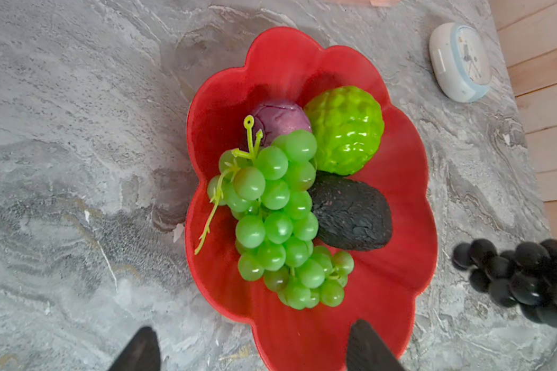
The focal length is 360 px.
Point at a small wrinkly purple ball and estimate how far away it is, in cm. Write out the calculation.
Pixel: (279, 115)
Edges: (253, 127), (303, 111)
Apparent span = √((303 − 253)² + (127 − 111)²) = 52 px
True span ≈ 3.9 cm
Depth = focal length × true span ÷ apparent span = 360 × 3.9 ÷ 52 = 27.0 cm
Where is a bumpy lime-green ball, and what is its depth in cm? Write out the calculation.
Pixel: (345, 113)
Edges: (338, 88), (355, 172)
Apparent span = √((355 − 338)² + (172 − 88)²) = 86 px
True span ≈ 6.5 cm
Depth = focal length × true span ÷ apparent span = 360 × 6.5 ÷ 86 = 27.2 cm
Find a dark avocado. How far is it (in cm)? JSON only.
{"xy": [349, 203], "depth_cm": 28.0}
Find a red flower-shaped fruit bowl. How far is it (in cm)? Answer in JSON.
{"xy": [292, 69], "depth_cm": 31.0}
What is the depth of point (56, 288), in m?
0.214
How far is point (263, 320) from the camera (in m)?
0.243
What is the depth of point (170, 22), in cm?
29.4
